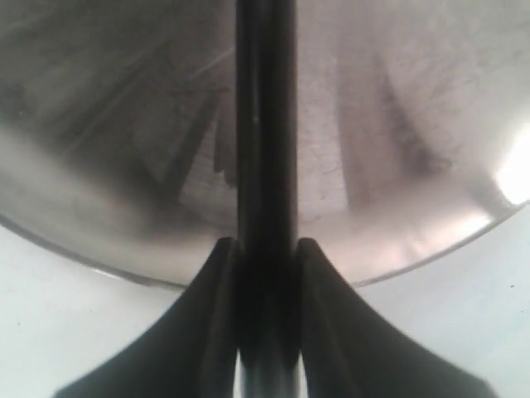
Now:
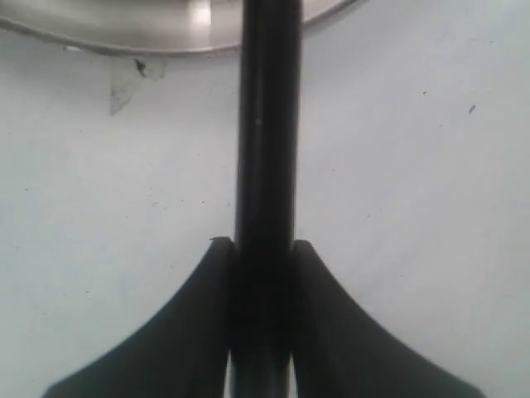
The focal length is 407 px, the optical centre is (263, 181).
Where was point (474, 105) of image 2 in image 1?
out of view
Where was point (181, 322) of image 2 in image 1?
on the gripper
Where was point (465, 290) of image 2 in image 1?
out of view
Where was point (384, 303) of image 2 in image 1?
out of view
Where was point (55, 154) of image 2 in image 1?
hidden
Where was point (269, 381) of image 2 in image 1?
moved
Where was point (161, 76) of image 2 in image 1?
hidden
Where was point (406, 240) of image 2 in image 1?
out of view
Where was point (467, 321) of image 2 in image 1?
out of view
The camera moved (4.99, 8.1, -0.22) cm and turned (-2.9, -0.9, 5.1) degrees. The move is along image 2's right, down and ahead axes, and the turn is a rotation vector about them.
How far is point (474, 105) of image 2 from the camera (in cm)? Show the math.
In image 1: out of view, so can't triangulate
Estimated depth ≈ 22.3 cm
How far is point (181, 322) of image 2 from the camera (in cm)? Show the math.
In image 1: it moves with the camera, so can't triangulate
Estimated depth ≈ 7.6 cm
